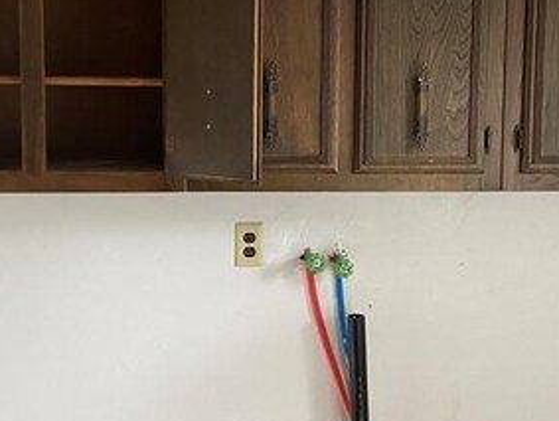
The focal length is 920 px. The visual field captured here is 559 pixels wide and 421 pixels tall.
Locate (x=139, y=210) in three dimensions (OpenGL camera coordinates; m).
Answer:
(-0.34, 0.00, -2.24)

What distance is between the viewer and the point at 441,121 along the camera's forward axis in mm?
1998

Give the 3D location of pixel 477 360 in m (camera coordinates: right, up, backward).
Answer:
(0.51, -0.39, -2.37)

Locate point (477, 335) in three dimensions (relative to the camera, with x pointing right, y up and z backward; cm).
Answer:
(51, -32, -236)

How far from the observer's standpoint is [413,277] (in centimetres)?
232

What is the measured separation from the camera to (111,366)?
2289 millimetres

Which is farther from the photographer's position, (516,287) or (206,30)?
(516,287)

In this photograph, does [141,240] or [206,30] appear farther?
[141,240]

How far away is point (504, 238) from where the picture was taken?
233cm

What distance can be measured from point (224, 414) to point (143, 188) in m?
0.68

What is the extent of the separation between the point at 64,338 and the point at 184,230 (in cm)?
40

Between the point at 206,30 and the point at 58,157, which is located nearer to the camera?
the point at 206,30

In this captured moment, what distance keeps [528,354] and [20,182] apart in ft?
4.40

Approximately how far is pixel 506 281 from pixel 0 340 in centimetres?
127

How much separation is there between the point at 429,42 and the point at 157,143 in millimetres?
698

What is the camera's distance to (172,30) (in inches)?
73.8

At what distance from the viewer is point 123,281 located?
2.26 meters

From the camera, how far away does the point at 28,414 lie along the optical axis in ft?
7.50

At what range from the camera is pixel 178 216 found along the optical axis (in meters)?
2.25

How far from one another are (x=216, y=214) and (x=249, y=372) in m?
0.41

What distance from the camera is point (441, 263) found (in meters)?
2.32
